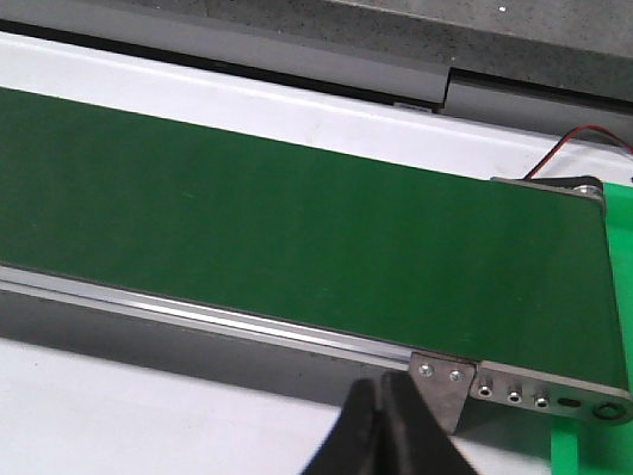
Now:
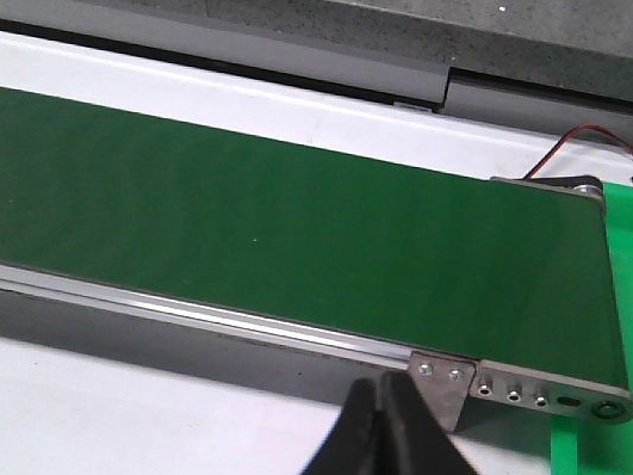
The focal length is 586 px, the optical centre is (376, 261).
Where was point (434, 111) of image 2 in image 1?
[434, 111]
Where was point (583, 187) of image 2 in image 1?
[583, 188]
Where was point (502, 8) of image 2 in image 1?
[502, 9]
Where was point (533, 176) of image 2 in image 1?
[533, 176]
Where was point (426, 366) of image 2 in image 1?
[426, 367]
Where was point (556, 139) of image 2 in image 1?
[556, 139]
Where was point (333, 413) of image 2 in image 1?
[332, 413]
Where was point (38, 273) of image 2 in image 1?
[37, 274]
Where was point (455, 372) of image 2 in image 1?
[456, 373]
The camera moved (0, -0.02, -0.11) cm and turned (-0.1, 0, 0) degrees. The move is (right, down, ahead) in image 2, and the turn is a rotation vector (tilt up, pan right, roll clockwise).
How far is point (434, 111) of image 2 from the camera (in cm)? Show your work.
In image 1: (434, 111)
Lens distortion: small
Without the rotation = (434, 111) rotated by (0.1, 0, 0) degrees = (434, 110)
Disparity in y = 110 - 111 = -1 px, too small to triangulate
Depth by eye ≈ 58.6 cm
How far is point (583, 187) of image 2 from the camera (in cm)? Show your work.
In image 1: (583, 188)
Lens distortion: small
Without the rotation = (583, 188) rotated by (0.1, 0, 0) degrees = (583, 187)
Disparity in x = 583 - 583 = 0 px, too small to triangulate
Depth by eye ≈ 40.3 cm
